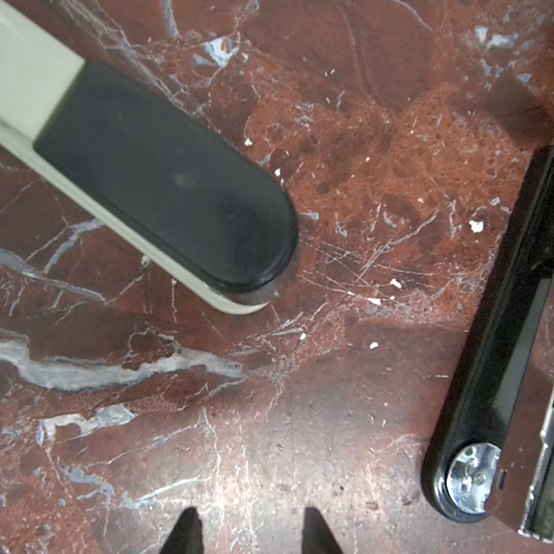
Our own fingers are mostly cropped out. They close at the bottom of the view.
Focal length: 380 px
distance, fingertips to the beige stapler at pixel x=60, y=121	10.2 cm.
